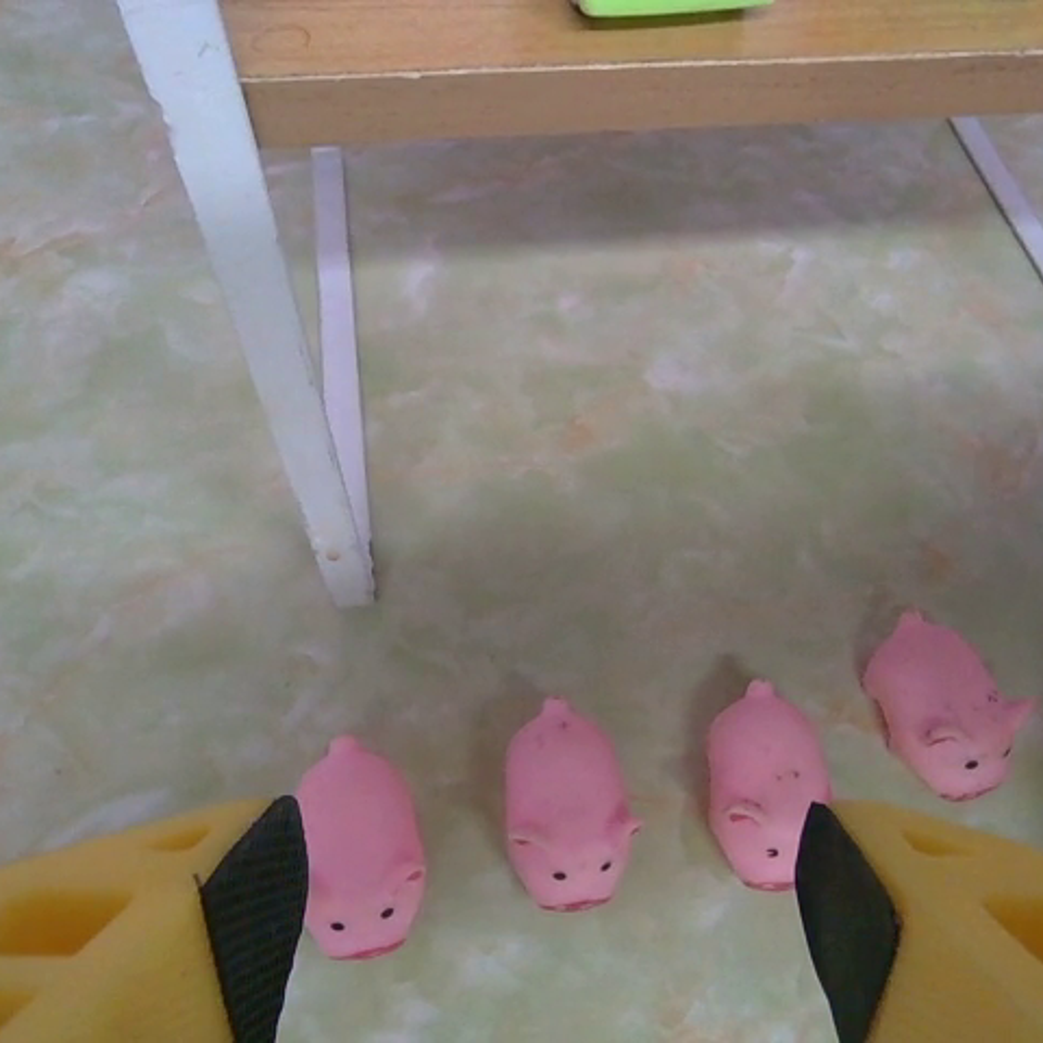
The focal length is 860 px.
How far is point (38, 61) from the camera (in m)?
0.36
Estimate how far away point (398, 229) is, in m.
0.33
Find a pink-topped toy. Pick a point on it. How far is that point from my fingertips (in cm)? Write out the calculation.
Where the fingertips would meet: pixel (555, 788), depth: about 9.5 cm
Pink-topped toy: pixel (355, 798), depth: about 20.1 cm
Forward = object depth - fingertip depth = 20.1 - 9.5 = 10.6 cm
Right of the fingertips: about -4.6 cm
Down from the fingertips: about 3.6 cm
Total distance = sqrt(forward^2 + right^2 + down^2) = sqrt(10.6^2 + (-4.6)^2 + 3.6^2) = 12.1 cm
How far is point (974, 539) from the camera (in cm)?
27.9
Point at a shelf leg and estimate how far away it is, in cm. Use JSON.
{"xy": [177, 33], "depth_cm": 10.5}
